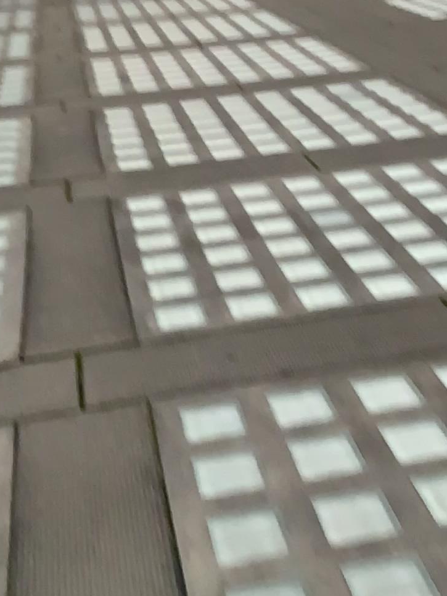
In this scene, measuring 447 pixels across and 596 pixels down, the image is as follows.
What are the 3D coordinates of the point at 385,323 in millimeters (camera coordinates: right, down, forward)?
(558, 86, 3419)

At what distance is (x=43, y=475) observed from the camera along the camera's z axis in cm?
278

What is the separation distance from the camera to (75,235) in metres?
4.36

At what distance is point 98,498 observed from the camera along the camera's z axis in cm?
265

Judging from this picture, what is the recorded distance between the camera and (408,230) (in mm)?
4184

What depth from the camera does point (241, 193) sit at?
180 inches

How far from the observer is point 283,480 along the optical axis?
261 centimetres

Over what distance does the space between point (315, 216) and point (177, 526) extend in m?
2.12

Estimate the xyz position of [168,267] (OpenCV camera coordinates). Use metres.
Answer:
(-0.23, -0.13, 4.17)

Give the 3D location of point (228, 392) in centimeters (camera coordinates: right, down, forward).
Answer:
(2, 29, 311)

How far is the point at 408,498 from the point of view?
2.43 meters

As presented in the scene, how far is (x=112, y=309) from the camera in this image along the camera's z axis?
3780 mm

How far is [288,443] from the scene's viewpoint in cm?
282
